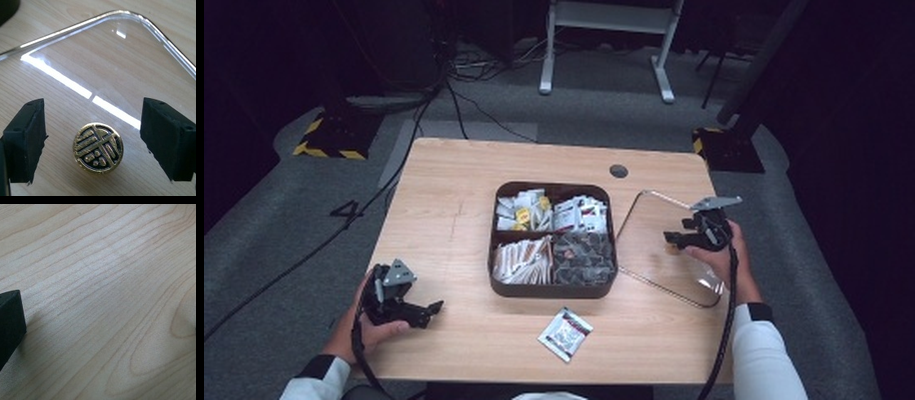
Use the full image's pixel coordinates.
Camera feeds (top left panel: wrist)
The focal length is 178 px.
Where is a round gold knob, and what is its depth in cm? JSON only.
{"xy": [98, 148], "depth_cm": 11.5}
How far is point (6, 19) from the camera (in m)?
0.196
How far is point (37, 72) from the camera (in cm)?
17.1
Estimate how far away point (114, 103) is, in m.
0.160
